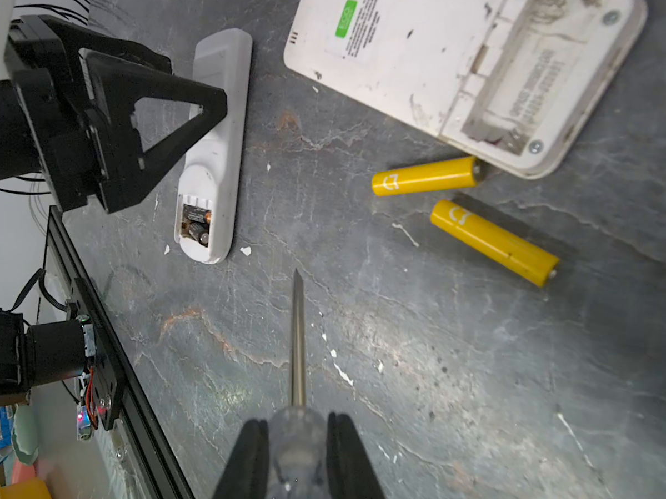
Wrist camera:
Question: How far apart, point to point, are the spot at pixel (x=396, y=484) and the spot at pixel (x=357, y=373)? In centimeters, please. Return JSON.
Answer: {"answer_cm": 4.5}

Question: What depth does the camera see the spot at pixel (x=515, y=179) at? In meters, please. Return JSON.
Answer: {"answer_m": 0.139}

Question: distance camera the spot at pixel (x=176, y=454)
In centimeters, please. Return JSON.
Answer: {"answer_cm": 30.5}

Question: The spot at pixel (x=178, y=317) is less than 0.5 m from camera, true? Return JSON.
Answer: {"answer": true}

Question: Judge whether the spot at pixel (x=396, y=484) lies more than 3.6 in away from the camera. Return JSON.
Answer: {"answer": true}

